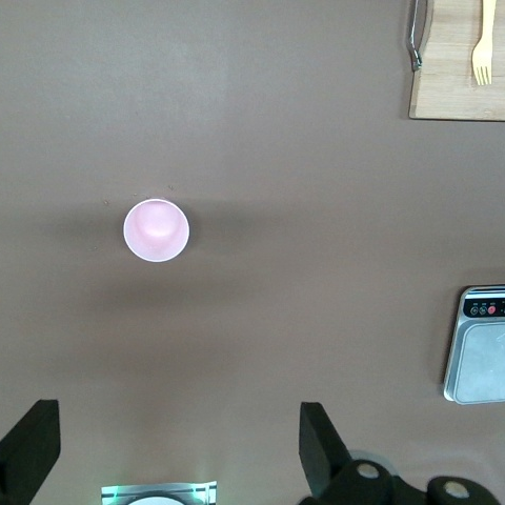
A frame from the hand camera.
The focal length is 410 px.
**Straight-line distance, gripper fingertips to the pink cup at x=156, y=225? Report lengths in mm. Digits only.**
405

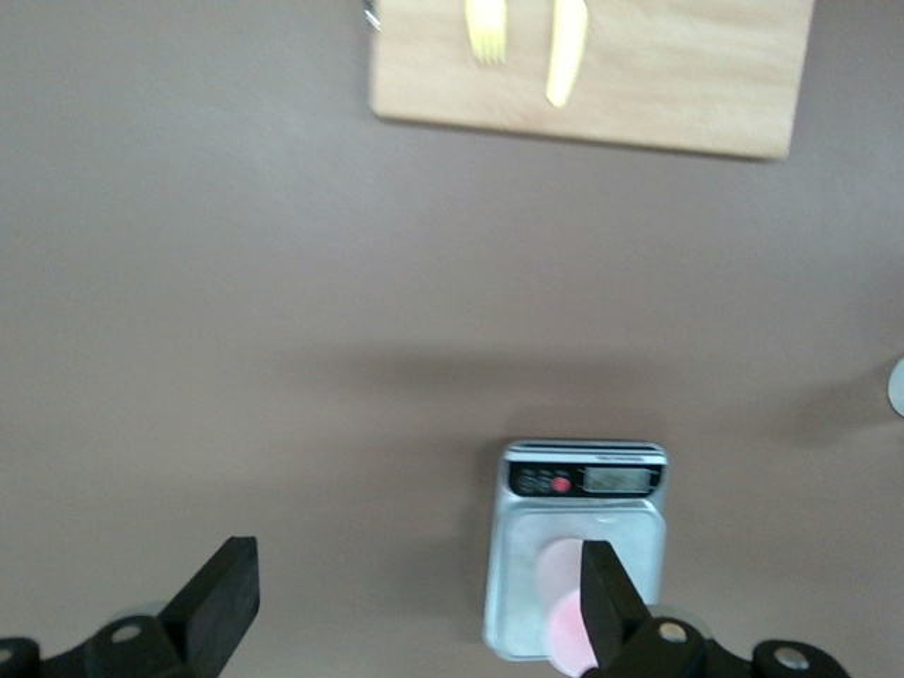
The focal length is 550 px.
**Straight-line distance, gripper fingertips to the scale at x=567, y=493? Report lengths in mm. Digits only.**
326

